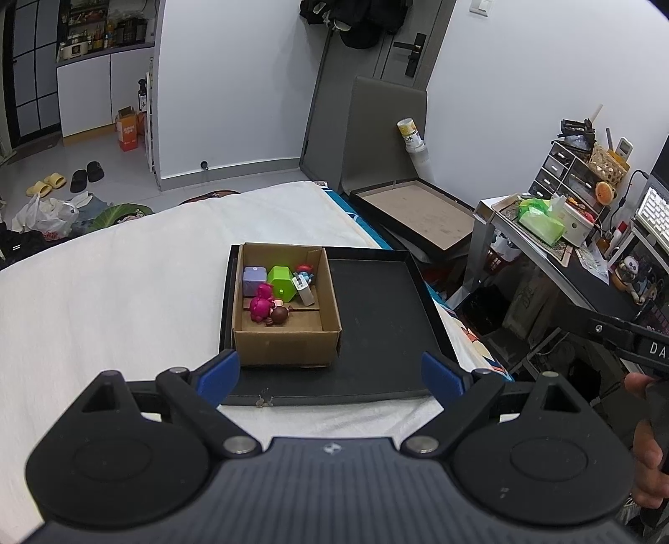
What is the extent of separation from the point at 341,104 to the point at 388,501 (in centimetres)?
168.8

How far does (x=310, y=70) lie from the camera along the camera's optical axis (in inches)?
57.02

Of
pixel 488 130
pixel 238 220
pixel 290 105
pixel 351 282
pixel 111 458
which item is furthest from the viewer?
pixel 290 105

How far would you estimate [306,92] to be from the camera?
154.9 centimetres

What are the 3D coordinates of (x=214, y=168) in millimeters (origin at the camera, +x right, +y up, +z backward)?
(-656, 629, -1590)

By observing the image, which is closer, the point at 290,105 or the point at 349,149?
the point at 349,149

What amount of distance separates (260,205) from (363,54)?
1.037 metres

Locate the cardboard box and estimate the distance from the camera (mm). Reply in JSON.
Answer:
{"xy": [289, 351], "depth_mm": 426}

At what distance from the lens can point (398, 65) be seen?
1.078m

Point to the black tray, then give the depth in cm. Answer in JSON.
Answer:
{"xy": [376, 317], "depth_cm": 58.7}

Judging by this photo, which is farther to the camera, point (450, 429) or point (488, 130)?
point (488, 130)

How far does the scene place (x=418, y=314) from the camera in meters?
0.614

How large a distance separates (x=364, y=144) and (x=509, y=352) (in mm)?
852

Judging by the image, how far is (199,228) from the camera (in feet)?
2.184

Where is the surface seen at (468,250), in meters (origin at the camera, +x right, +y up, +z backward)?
(0.424, 0.091, -0.898)

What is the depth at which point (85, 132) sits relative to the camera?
1.715 m

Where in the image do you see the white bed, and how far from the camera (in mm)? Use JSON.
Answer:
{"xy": [104, 285], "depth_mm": 496}

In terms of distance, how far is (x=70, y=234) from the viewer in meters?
1.090

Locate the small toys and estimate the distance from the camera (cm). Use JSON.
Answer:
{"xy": [275, 293], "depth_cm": 54.0}

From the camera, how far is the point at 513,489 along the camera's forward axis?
41 mm

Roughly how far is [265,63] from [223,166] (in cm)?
63.4
